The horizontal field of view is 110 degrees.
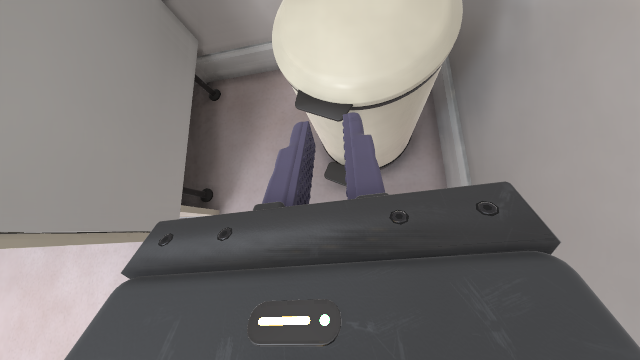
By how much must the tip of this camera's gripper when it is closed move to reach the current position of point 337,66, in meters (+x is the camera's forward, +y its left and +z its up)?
(0.122, -0.015, 0.104)

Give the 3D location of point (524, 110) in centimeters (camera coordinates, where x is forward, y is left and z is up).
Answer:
(30.0, -27.1, 9.2)

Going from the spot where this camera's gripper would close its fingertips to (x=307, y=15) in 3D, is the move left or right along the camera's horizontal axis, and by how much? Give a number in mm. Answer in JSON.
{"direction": "left", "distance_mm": 22}

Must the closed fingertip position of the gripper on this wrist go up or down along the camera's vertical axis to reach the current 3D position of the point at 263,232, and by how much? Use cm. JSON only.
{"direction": "down", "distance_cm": 4.7}

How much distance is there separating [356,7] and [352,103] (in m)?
0.111

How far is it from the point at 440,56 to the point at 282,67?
0.197m

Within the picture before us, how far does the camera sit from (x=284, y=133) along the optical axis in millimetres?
697

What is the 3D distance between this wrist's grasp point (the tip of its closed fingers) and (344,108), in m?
0.146

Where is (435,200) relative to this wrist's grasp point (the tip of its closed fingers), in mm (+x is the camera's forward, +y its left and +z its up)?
(-89, -25, -38)

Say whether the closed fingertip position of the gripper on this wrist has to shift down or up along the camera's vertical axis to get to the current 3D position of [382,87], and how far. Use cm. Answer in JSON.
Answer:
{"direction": "up", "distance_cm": 7.6}

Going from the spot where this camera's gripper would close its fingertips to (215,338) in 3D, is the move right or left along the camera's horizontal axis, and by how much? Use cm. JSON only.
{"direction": "left", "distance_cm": 2.7}

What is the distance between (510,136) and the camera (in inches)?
13.09

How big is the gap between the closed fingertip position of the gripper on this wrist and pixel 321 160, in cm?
50.4

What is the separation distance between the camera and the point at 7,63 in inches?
11.44

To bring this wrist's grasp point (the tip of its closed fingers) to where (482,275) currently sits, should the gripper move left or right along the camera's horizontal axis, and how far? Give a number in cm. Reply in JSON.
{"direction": "right", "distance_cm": 2.6}

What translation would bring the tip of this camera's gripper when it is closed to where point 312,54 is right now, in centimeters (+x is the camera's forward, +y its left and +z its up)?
(13.2, 1.5, 12.4)

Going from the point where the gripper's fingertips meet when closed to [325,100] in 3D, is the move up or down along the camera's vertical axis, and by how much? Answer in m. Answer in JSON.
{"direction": "up", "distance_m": 0.069}

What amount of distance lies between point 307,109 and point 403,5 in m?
0.160

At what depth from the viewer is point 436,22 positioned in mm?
258

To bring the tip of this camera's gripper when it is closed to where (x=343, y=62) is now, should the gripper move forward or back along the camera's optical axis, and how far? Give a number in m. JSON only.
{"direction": "forward", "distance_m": 0.120}
